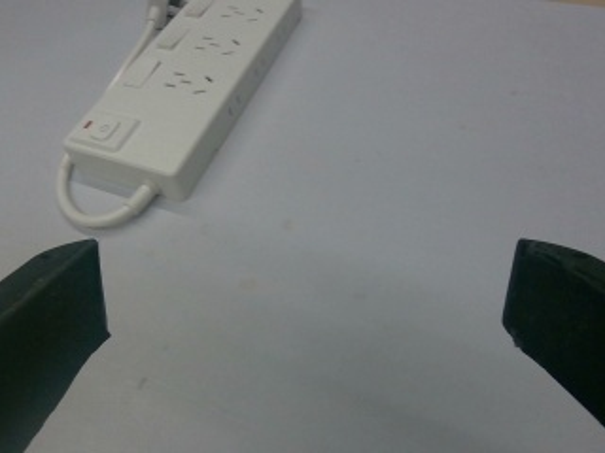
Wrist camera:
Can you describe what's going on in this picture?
A white, multi-outlet electrical device with its cord lies toward the upper left of a pale, lightly marked surface. Two dark gripper fingers reach in from the left and right edges, with nothing held between them.
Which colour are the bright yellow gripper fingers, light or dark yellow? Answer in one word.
Black
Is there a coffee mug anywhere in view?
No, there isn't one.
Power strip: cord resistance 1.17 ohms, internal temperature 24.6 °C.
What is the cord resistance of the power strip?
1.17 ohms
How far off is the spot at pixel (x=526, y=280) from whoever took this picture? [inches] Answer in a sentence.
Seen from the camera, the spot at pixel (x=526, y=280) lies at a depth of 3.5 inches.
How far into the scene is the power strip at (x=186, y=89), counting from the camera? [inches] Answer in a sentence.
The camera's distance to the power strip at (x=186, y=89) comes out to 10.5 inches.
